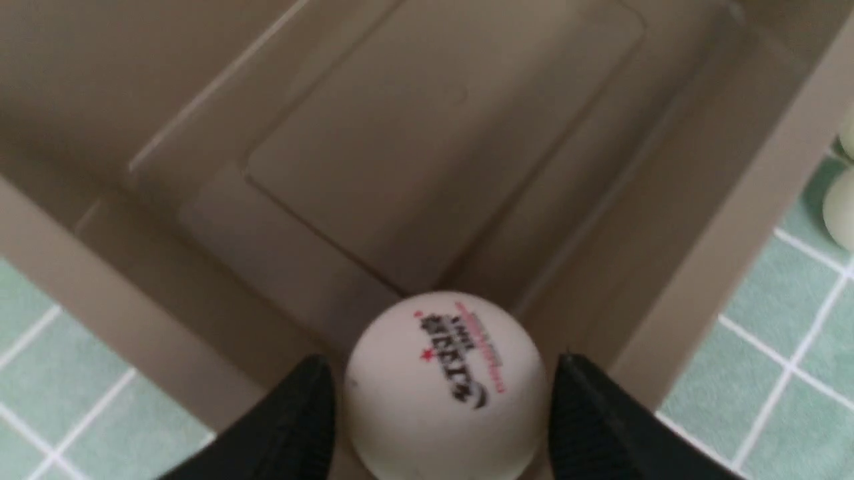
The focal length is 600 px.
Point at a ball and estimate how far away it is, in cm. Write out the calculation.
Location: (446, 384)
Endpoints: (344, 386), (548, 386)
Span in pixels = 548 - 344 = 204 px
Actual span ≈ 3.7 cm
Depth = focal length * actual span / span in pixels = 600 * 3.7 / 204 = 10.9 cm
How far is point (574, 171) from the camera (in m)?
0.25
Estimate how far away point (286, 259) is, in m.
0.23
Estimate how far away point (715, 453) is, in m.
0.22
